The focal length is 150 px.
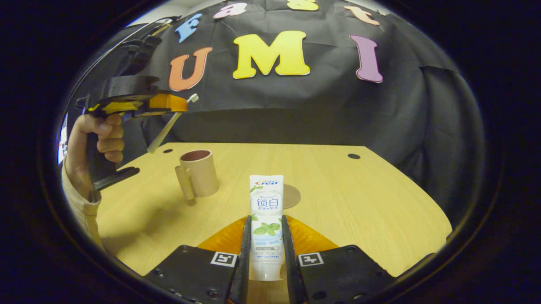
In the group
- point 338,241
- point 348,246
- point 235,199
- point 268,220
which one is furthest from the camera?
point 235,199

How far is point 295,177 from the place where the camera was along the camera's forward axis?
395mm

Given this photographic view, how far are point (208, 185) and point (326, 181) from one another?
308mm

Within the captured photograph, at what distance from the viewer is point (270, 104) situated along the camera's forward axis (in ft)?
1.967

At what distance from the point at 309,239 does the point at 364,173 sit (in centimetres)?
41.7

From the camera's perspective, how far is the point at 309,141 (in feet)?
2.142

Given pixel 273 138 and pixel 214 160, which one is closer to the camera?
pixel 214 160

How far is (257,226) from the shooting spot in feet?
0.377

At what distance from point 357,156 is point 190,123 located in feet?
2.761

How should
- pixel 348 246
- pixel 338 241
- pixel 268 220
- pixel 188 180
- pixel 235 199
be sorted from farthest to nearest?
pixel 235 199 → pixel 188 180 → pixel 338 241 → pixel 268 220 → pixel 348 246

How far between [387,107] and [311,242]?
2.429 feet

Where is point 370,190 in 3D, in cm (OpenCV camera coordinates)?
(27.1, 11.6, 30.6)

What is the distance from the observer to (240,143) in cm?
69.3

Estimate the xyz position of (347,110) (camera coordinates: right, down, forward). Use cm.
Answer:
(34.6, -21.1, 55.1)

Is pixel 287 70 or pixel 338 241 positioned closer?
pixel 338 241

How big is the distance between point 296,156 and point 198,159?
1.146ft

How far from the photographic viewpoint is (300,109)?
0.591 m

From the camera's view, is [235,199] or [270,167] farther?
[270,167]

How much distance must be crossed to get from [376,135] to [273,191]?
684 millimetres

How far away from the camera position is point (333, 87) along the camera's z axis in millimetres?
515

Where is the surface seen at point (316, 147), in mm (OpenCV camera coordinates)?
(210, -26, 636)

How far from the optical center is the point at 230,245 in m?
0.080

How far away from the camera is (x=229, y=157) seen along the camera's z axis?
1.759ft
